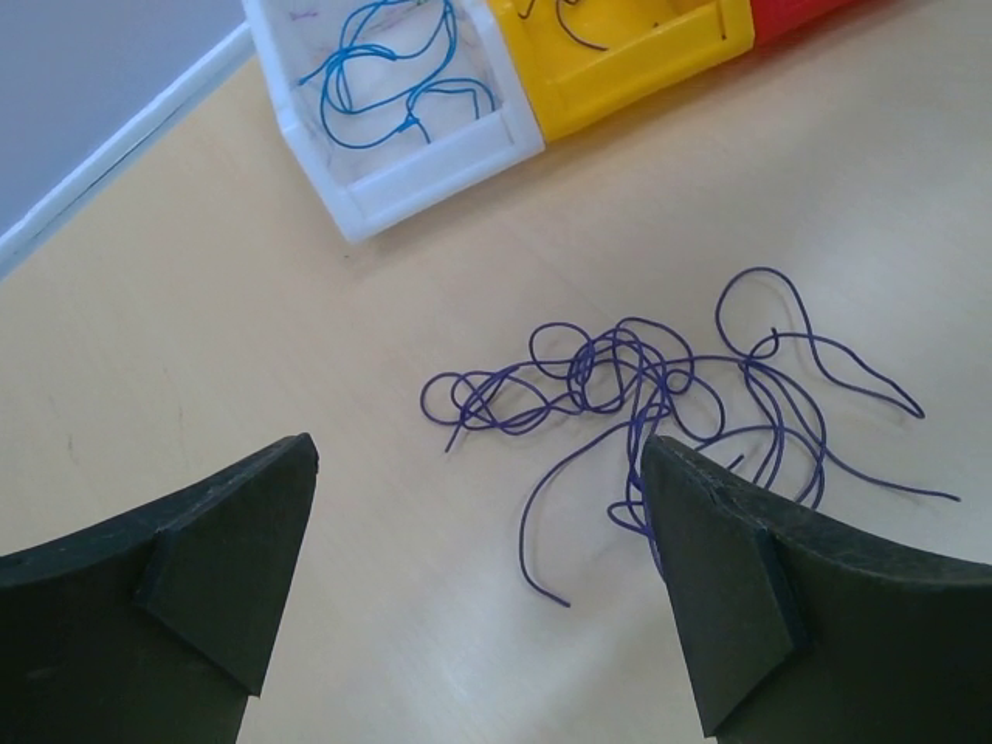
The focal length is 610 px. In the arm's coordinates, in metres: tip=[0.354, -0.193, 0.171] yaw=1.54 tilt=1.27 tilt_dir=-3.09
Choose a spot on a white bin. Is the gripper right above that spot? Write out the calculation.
White bin: pixel (377, 185)
Spot straight below the gripper: (570, 528)
Gap right in the picture ≈ -0.087 m
Gap up in the picture ≈ 0.176 m
Picture right, in the arm's axes = (cos(yaw), sin(yaw)) = (cos(1.54), sin(1.54)) = (0.031, 1.000)
Picture up, in the arm's axes = (-sin(yaw), cos(yaw)) = (-1.000, 0.031)
Move = gap right × picture right + gap up × picture up = -0.087 × (0.031, 1.000) + 0.176 × (-1.000, 0.031) = (-0.179, -0.082) m
Target = tip + move = (0.354, -0.193) + (-0.179, -0.082) = (0.175, -0.275) m
Distance to move = √((-0.179)² + (-0.082)²) = 0.197 m
Lined up (within 0.02 m)? 0.197 ≥ 0.02, so no
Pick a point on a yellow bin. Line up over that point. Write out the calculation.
Yellow bin: pixel (583, 84)
Spot straight below the gripper: (570, 528)
Gap right in the picture ≈ 0.025 m
Gap up in the picture ≈ 0.217 m
Picture right, in the arm's axes = (cos(yaw), sin(yaw)) = (cos(1.54), sin(1.54)) = (0.031, 1.000)
Picture up, in the arm's axes = (-sin(yaw), cos(yaw)) = (-1.000, 0.031)
Move = gap right × picture right + gap up × picture up = 0.025 × (0.031, 1.000) + 0.217 × (-1.000, 0.031) = (-0.216, 0.032) m
Target = tip + move = (0.354, -0.193) + (-0.216, 0.032) = (0.138, -0.161) m
Distance to move = √((-0.216)² + 0.032²) = 0.218 m
Lined up before the move (within 0.02 m)? 0.218 ≥ 0.02, so no
